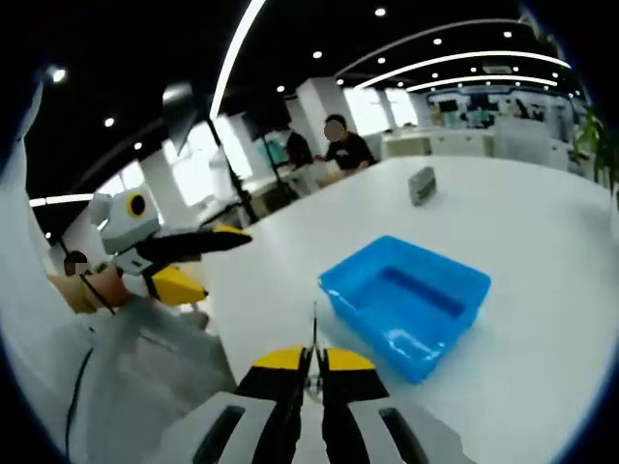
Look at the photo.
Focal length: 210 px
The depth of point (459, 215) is 34.6cm.
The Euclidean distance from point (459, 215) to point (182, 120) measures 102.2cm.
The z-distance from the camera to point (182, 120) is 62.0cm.
